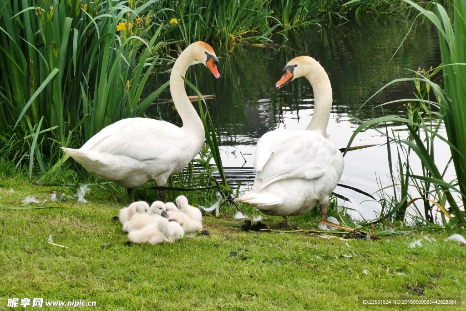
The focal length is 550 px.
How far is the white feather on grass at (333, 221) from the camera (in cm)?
485.2
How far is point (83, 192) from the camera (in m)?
5.05
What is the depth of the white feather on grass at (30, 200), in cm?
466.4
